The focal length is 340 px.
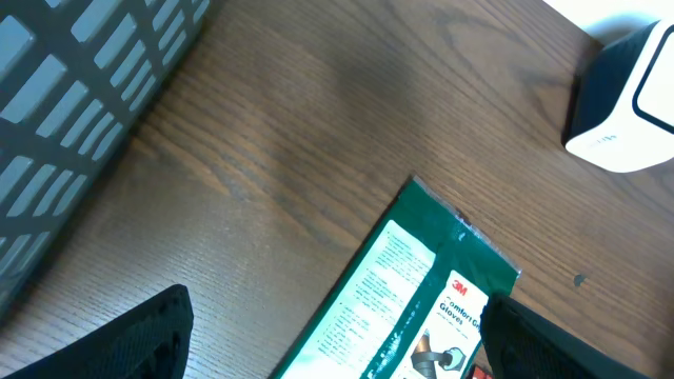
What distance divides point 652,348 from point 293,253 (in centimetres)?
39.2

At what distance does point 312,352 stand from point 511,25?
376mm

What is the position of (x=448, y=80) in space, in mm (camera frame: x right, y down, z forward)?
(105, -107, 333)

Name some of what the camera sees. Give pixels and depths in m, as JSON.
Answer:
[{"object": "green glove packet", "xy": [404, 284], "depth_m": 0.277}]

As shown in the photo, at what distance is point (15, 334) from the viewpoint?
0.720ft

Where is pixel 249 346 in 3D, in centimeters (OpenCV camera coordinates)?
(-6.8, 11.8, 25.5)

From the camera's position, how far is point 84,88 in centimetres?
14.3

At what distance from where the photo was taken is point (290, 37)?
0.296 m

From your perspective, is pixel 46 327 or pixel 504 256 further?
pixel 504 256

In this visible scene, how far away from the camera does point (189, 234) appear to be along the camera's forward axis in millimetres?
254

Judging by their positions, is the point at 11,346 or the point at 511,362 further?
the point at 11,346

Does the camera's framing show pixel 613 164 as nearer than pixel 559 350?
No

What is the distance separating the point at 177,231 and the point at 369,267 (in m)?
0.149

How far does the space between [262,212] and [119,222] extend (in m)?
0.101

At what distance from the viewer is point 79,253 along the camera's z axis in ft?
0.768

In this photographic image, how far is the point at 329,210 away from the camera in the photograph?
285 mm

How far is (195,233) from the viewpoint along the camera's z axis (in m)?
0.255

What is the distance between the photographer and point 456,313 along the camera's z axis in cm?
28.6
